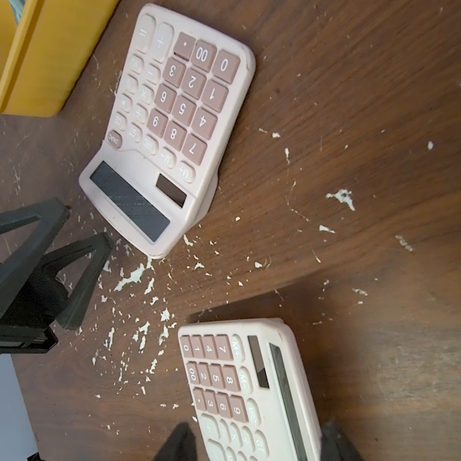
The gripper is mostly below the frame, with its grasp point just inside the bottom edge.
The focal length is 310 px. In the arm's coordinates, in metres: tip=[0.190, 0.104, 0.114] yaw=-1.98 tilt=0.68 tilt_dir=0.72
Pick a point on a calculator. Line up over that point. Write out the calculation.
Calculator: at (148, 179)
Spot straight below the gripper: (366, 330)
Offset right in the image ≈ -0.162 m
Offset up in the image ≈ 0.085 m
Image right, in the arm's axes = (cos(yaw), sin(yaw)) = (cos(-1.98), sin(-1.98)) = (-0.398, -0.917)
Image up, in the arm's axes = (-sin(yaw), cos(yaw)) = (0.917, -0.398)
Move = offset right × image right + offset up × image up = -0.162 × (-0.398, -0.917) + 0.085 × (0.917, -0.398) = (0.142, 0.115) m
Goal = tip + move = (0.190, 0.104) + (0.142, 0.115) = (0.332, 0.219) m
Length of the move = √(0.142² + 0.115²) = 0.183 m
Lined up to begin with (within 0.02 m)? 0.183 ≥ 0.02, so no
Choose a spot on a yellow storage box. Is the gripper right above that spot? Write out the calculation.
Yellow storage box: at (22, 61)
Spot straight below the gripper: (366, 330)
Offset right in the image ≈ -0.280 m
Offset up in the image ≈ 0.176 m
Image right, in the arm's axes = (cos(yaw), sin(yaw)) = (cos(-1.98), sin(-1.98)) = (-0.398, -0.917)
Image up, in the arm's axes = (-sin(yaw), cos(yaw)) = (0.917, -0.398)
Move = offset right × image right + offset up × image up = -0.280 × (-0.398, -0.917) + 0.176 × (0.917, -0.398) = (0.273, 0.187) m
Goal = tip + move = (0.190, 0.104) + (0.273, 0.187) = (0.463, 0.291) m
Length of the move = √(0.273² + 0.187²) = 0.331 m
Lined up (within 0.02 m)? 0.331 ≥ 0.02, so no
